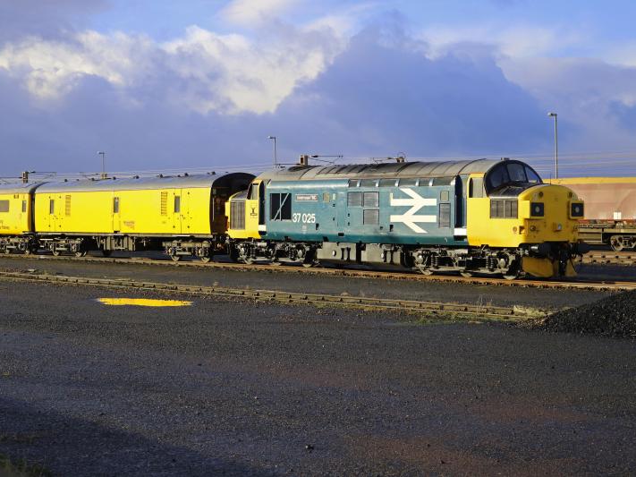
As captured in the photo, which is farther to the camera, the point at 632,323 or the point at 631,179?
the point at 631,179

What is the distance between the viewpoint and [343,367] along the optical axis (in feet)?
38.0

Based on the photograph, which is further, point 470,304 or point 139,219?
point 139,219

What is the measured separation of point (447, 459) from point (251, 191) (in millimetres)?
24138

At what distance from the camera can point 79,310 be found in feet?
60.9

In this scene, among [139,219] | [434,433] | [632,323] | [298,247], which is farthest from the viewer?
[139,219]

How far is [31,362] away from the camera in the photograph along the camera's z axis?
474 inches

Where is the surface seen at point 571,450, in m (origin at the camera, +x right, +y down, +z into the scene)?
(2.31, 1.93, 7.55)

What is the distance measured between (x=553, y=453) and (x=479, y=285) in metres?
16.0

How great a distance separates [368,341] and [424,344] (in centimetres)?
96

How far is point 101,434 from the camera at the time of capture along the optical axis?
8.08m

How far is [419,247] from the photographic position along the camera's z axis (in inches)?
1029

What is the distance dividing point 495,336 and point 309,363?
3.93m

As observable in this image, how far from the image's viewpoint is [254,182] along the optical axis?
101ft

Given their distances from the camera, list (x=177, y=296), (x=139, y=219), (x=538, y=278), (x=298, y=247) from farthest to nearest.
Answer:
(x=139, y=219) → (x=298, y=247) → (x=538, y=278) → (x=177, y=296)

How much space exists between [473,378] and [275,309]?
8.04m

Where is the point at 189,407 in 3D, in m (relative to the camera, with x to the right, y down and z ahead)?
(-1.44, 1.89, 9.26)

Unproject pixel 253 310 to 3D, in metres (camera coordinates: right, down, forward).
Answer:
(-1.40, 1.57, 17.90)

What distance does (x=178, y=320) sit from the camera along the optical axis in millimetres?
16474

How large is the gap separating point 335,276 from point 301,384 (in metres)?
15.9

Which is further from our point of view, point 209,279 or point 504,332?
point 209,279

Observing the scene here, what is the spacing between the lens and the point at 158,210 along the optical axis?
34.8 metres

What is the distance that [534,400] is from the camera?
31.1 feet
